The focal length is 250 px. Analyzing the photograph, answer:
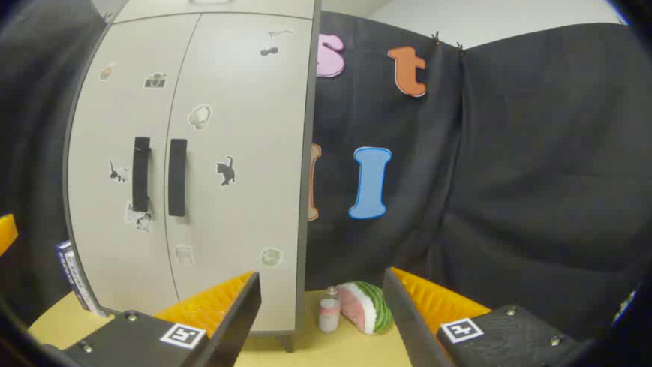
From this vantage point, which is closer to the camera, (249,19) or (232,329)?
(232,329)

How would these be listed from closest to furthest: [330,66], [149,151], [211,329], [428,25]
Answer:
[211,329], [149,151], [330,66], [428,25]

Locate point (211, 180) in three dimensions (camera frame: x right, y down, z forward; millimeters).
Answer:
(-206, -4, 398)

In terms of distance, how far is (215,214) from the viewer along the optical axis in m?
0.41

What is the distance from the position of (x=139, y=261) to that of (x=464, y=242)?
108.5cm

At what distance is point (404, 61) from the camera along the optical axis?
2.941 ft

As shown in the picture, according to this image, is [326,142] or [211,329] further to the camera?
[326,142]

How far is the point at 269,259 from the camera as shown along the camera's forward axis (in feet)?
1.46

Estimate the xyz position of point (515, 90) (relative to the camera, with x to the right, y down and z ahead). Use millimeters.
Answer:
(746, -396, 650)

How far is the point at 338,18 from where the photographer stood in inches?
33.06

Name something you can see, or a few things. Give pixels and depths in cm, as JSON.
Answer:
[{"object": "watermelon slice", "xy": [366, 306], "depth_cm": 69.2}, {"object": "small bottle", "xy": [329, 311], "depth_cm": 64.6}]

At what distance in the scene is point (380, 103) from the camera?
2.980ft

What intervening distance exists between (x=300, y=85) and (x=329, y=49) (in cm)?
59.4

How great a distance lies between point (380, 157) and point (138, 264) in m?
0.91

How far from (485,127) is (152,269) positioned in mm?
1201

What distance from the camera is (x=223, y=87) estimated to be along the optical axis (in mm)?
382

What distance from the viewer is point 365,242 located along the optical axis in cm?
101.5

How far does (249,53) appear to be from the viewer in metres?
0.39
